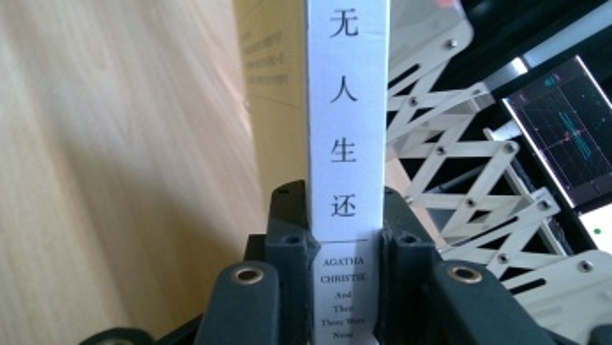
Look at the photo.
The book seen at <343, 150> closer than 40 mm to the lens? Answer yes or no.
No
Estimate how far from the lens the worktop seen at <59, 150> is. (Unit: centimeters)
About 16.4 cm
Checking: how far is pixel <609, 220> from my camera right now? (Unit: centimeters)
About 175.3 cm
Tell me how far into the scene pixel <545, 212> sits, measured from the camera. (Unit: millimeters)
About 331 mm
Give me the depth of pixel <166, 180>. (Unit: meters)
About 0.205 m
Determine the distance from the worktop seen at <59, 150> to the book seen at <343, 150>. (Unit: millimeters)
About 144 mm
